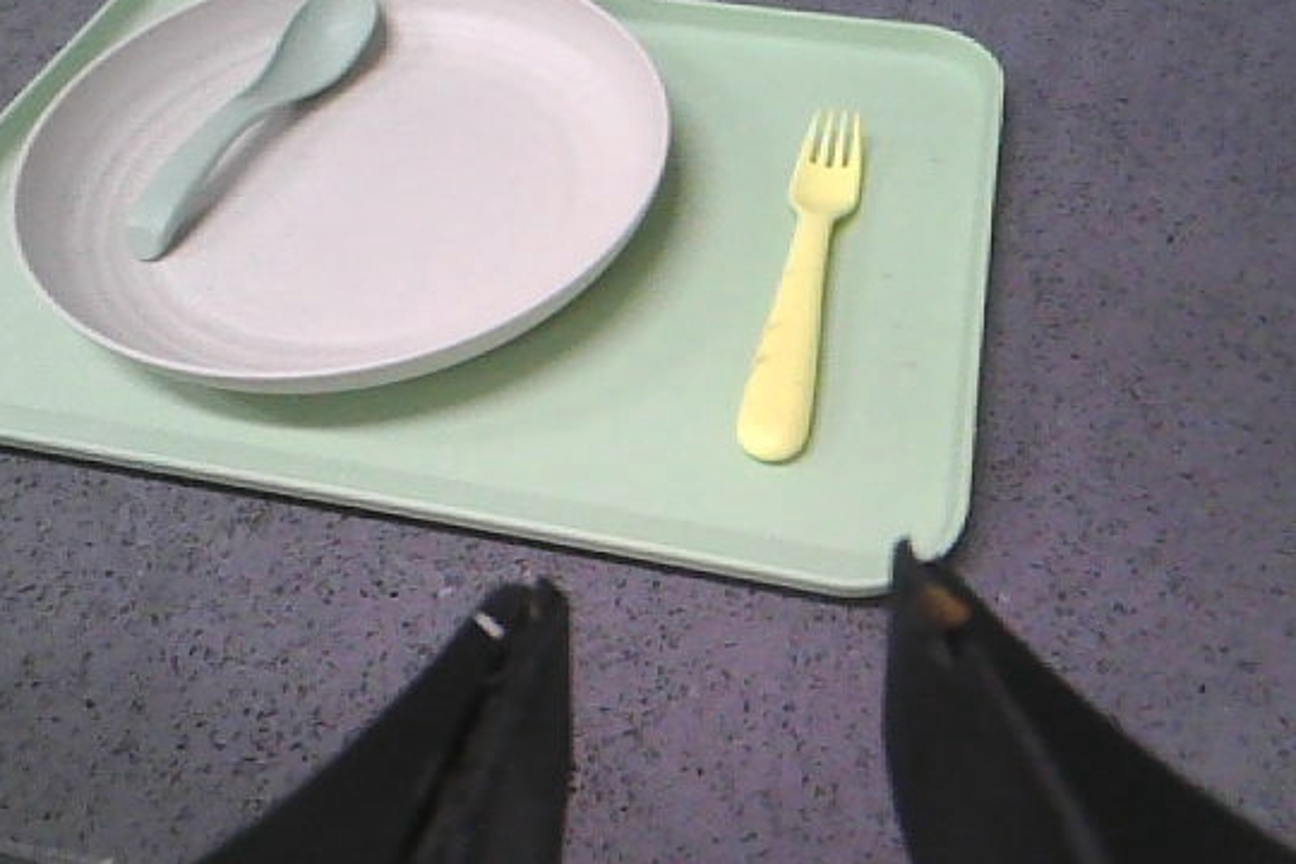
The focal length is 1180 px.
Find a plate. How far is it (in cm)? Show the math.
Position in the image: (404, 222)
Endpoints: (14, 236), (668, 117)
Size in the image = sqrt((668 - 14)**2 + (236 - 117)**2) = 665 px
Actual size ~ 22.0 cm
Distance from the camera = focal length * actual size / size in the image = 1180 * 22.0 / 665 = 39.0 cm
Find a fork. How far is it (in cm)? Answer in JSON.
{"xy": [826, 181], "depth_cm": 43.5}
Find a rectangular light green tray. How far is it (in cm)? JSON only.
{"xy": [586, 438], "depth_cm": 36.6}
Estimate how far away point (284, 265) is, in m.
0.412
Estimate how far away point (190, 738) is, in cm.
30.9
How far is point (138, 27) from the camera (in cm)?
51.0
